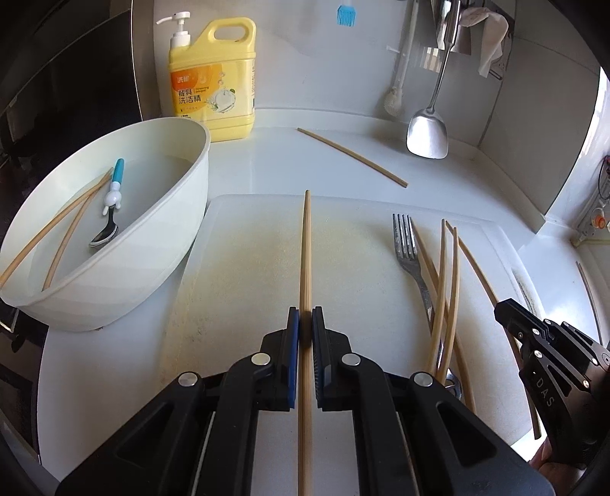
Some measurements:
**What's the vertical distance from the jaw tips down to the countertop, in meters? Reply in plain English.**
The tool tip's height over the countertop is 0.034 meters.

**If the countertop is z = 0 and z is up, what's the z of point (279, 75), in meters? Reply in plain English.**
Measured up from the countertop, point (279, 75) is at 0.105 meters.

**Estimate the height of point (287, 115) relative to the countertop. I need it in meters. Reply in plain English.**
Measured up from the countertop, point (287, 115) is at 0.024 meters.

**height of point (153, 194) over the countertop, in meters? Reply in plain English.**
Relative to the countertop, the height of point (153, 194) is 0.021 meters.

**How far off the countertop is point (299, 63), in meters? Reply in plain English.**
Point (299, 63) is 0.132 meters above the countertop.

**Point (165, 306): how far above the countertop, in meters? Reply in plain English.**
Relative to the countertop, the height of point (165, 306) is 0.000 meters.

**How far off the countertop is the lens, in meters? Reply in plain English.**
The lens's height over the countertop is 0.156 meters.

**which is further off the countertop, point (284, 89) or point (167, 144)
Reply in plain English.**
Of point (284, 89) and point (167, 144), point (284, 89) is higher.

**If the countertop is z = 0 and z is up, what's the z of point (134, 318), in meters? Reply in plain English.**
Measured up from the countertop, point (134, 318) is at 0.000 meters.

